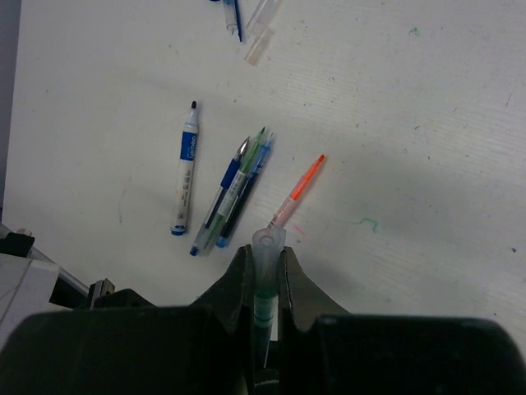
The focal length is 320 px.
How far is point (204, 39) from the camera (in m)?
0.316
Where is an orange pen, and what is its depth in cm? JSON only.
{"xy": [300, 191], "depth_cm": 28.1}
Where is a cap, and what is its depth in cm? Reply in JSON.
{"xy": [268, 241], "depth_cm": 14.2}
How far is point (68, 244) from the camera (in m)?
0.445
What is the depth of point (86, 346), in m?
0.032
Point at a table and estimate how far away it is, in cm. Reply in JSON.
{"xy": [428, 123], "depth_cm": 23.7}
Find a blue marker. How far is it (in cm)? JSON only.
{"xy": [186, 169], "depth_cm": 32.7}
